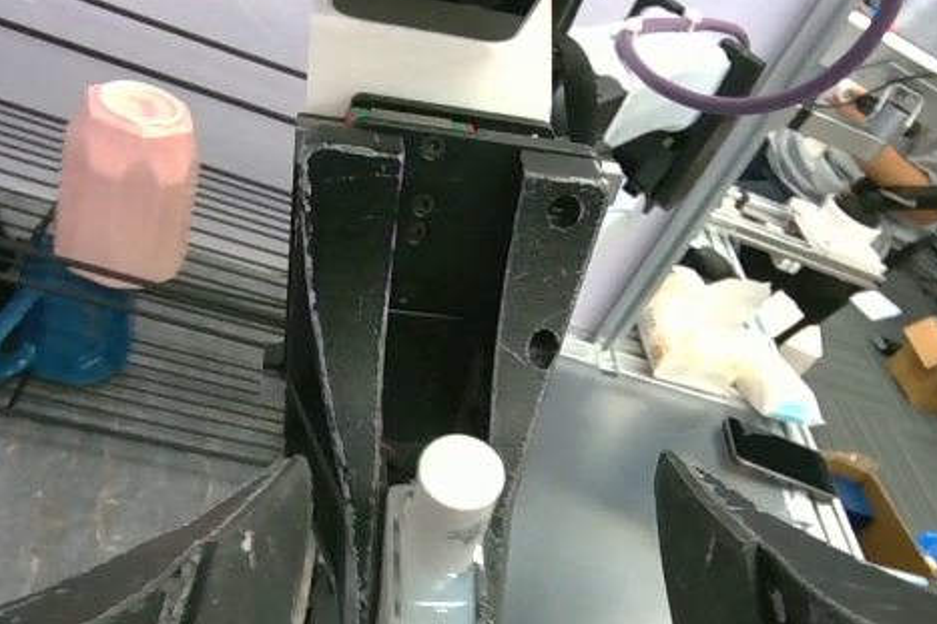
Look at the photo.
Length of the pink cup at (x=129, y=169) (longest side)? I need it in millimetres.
In real life, the pink cup at (x=129, y=169) is about 117 millimeters long.
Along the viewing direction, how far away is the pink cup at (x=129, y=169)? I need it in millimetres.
Relative to the camera, the pink cup at (x=129, y=169) sits at a depth of 459 millimeters.
